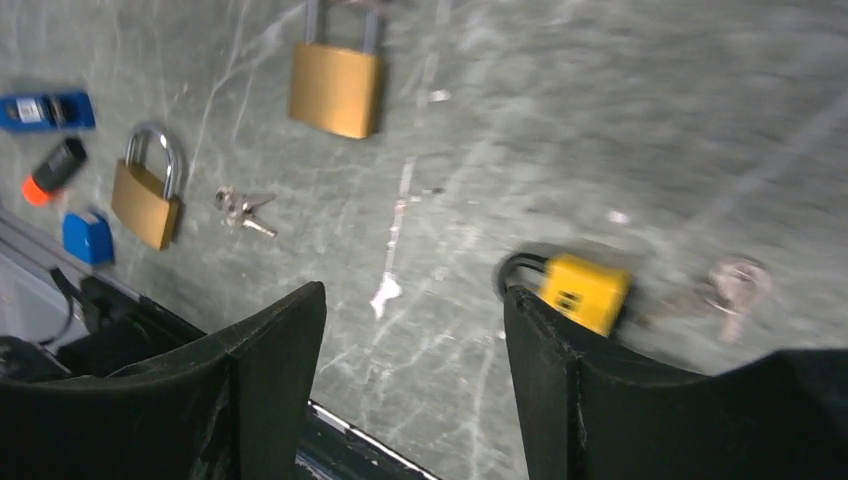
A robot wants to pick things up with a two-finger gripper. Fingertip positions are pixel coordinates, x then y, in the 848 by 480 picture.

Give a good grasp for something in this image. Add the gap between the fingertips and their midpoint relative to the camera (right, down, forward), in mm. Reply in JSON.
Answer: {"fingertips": [[333, 144], [346, 28]], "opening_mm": 67, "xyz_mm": [-55, -88, 257]}

